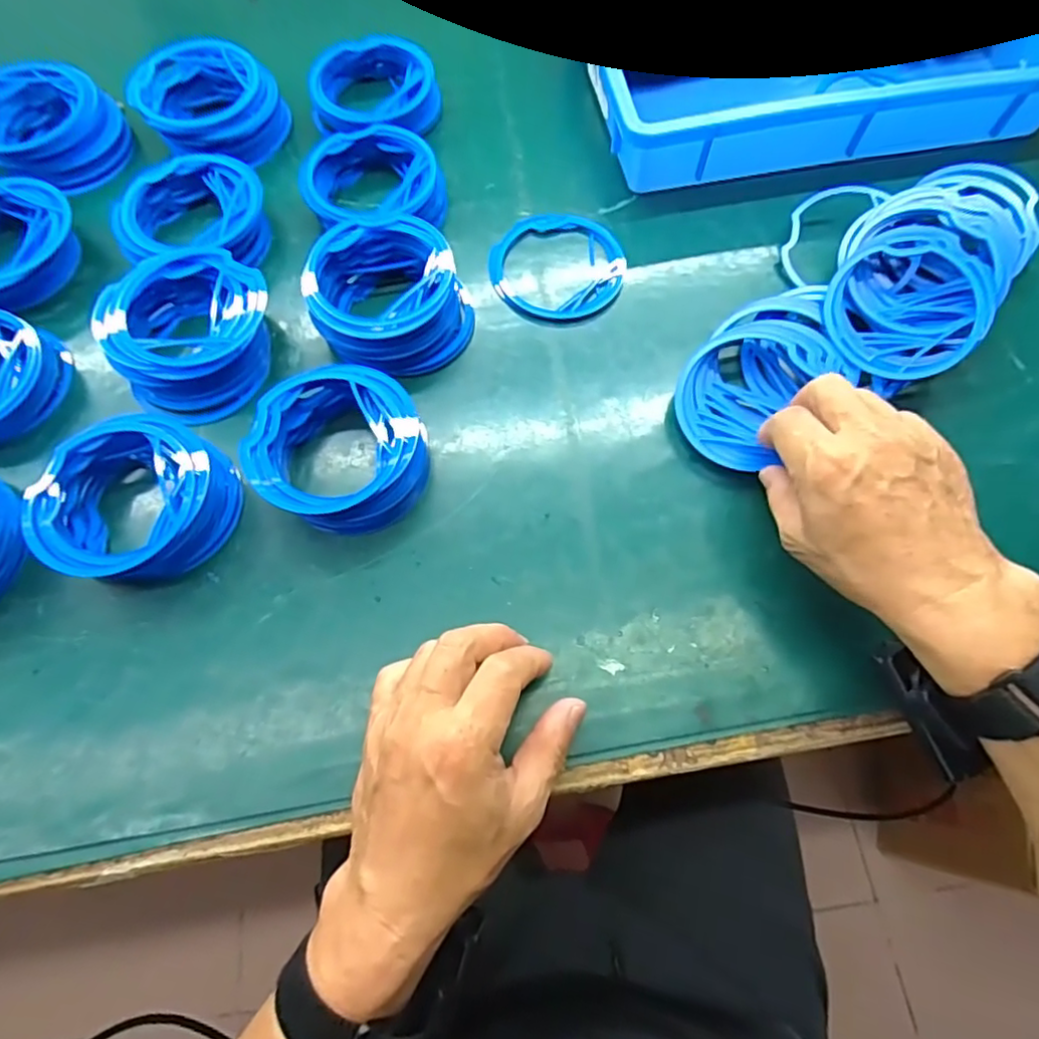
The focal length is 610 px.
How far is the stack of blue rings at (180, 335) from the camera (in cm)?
41.3
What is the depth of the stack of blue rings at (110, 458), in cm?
36.9
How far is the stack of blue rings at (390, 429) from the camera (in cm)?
38.1
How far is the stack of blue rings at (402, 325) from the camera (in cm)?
41.4
